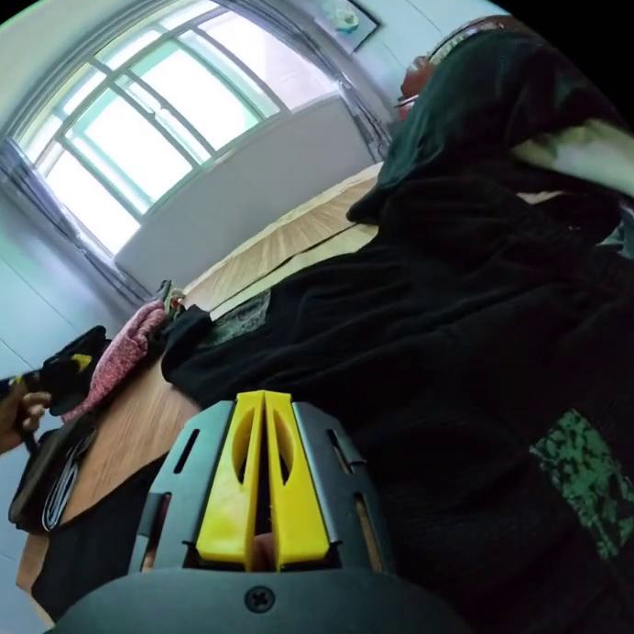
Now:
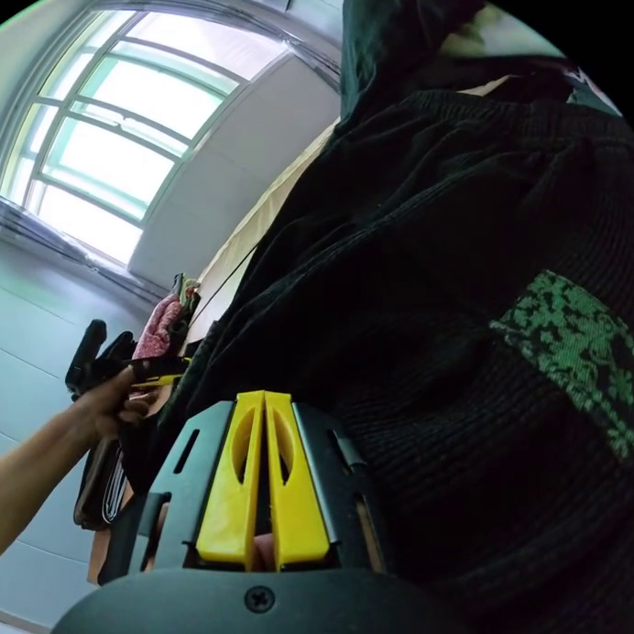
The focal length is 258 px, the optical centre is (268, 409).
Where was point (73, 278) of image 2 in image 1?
[59, 254]
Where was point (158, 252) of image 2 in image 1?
[149, 252]
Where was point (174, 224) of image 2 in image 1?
[173, 229]
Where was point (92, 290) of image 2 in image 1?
[73, 272]
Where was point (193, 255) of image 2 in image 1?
[184, 267]
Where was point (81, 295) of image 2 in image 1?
[62, 274]
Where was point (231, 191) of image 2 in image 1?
[238, 212]
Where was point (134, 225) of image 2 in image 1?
[134, 218]
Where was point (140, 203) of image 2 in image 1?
[146, 198]
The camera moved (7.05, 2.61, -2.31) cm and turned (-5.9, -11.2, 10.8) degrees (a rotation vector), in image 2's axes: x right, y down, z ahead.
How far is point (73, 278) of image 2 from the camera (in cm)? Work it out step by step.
Same point in image 1: (59, 254)
Lens distortion: too large to triangulate
Depth by eye ≈ 209.4 cm
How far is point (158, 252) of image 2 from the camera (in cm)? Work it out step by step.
Same point in image 1: (149, 252)
Lens distortion: too large to triangulate
Depth by eye ≈ 211.5 cm
